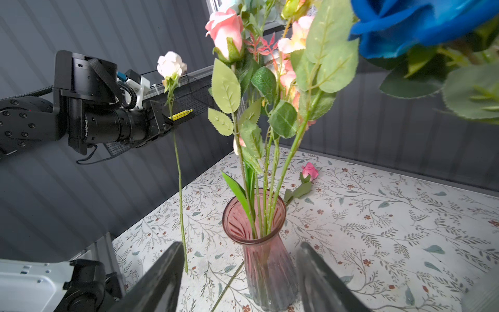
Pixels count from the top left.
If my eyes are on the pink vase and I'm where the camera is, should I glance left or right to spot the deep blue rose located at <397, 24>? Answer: Right.
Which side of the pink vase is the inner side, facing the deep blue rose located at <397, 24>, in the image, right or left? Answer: Right.
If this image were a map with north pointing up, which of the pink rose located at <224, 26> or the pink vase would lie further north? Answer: The pink rose.
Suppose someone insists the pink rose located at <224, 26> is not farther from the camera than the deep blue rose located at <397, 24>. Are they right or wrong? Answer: Wrong.
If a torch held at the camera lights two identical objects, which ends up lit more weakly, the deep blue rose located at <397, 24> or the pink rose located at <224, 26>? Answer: The pink rose.
